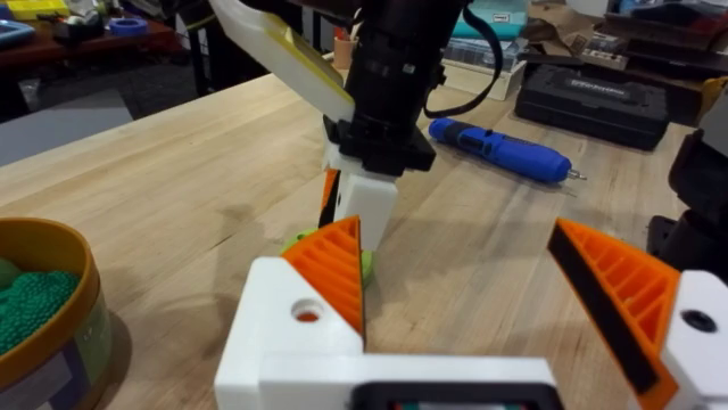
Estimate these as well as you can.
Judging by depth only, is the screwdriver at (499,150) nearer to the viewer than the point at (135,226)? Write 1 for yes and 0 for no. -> 0
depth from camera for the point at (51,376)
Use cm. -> Around 22.8cm.
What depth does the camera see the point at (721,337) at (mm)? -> Roughly 102mm from the viewpoint.
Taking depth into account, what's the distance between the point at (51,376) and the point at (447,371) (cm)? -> About 24.3cm, straight-line.
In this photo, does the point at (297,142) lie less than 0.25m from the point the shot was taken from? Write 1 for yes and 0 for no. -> 0
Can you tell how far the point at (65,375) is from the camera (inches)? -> It's roughly 9.4in from the lens.
